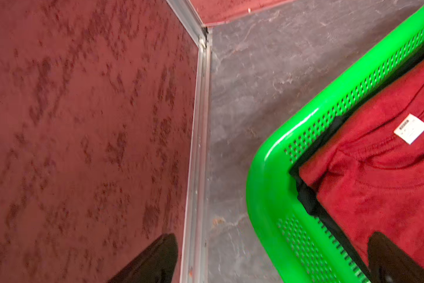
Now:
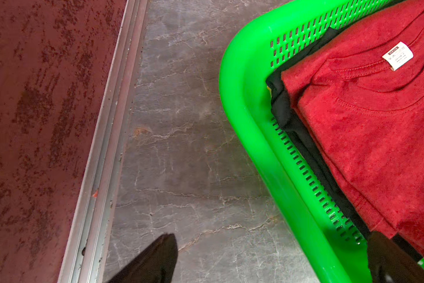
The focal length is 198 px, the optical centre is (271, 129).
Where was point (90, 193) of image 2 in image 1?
[187, 272]
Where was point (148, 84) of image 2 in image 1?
[217, 180]
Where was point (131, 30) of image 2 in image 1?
[200, 134]
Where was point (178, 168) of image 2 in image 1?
[249, 251]
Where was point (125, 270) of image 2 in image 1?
on the gripper
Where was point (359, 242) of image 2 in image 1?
out of view
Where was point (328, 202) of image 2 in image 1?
out of view
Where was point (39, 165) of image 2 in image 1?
hidden
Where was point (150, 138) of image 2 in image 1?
[224, 226]
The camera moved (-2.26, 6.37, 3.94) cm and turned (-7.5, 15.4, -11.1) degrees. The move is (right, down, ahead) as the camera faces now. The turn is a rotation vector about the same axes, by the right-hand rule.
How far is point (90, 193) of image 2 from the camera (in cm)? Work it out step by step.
In image 1: (187, 272)
Lens distortion: small, but non-square pixels can throw off triangulation
Estimated depth ≈ 24.6 cm
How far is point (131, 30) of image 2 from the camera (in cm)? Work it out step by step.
In image 1: (200, 134)
Lens distortion: small, but non-square pixels can throw off triangulation
Estimated depth ≈ 30.0 cm
